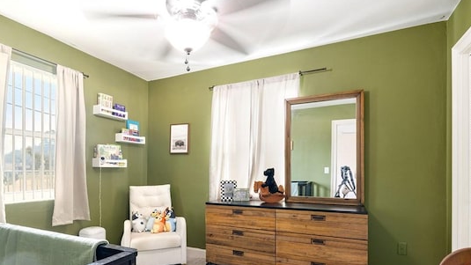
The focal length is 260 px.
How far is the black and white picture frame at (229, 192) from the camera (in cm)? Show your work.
Opposite edges: (228, 180), (228, 201)
Actual size ≈ 26.1 cm
Size in the image = 201 - 180 = 21 px
Distance from the camera = focal length * actual size / size in the image = 260 * 26.1 / 21 = 323.1 cm
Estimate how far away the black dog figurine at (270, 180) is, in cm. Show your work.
Opposite edges: (266, 168), (272, 193)
Actual size ≈ 29.1 cm
Size in the image = sqrt((272 - 266)^2 + (193 - 168)^2) = 26 px
Distance from the camera = focal length * actual size / size in the image = 260 * 29.1 / 26 = 291.0 cm
